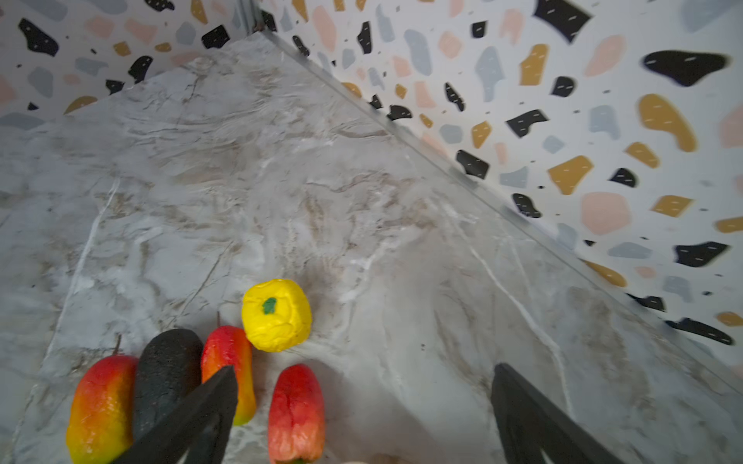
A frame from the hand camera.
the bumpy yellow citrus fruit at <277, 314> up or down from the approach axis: down
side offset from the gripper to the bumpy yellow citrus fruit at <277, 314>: 8 cm left
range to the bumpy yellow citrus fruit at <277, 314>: 23 cm
